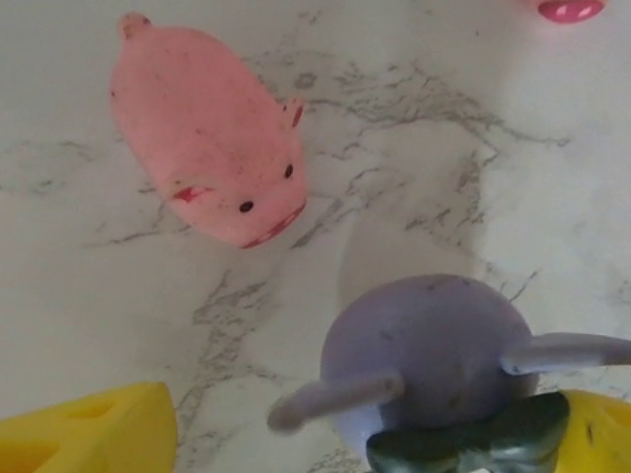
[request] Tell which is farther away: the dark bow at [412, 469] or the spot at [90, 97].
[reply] the spot at [90, 97]
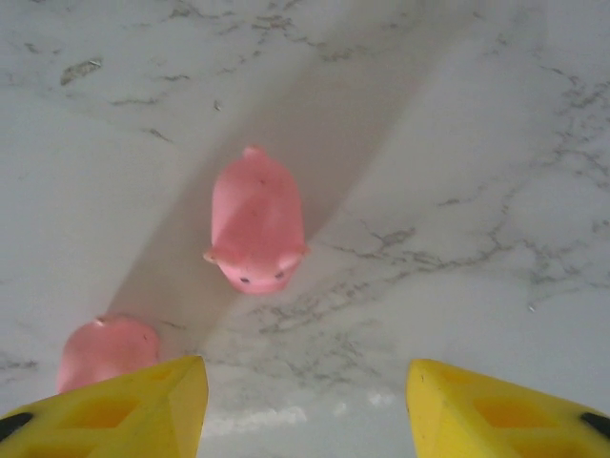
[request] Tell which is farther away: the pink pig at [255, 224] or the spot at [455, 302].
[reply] the spot at [455, 302]
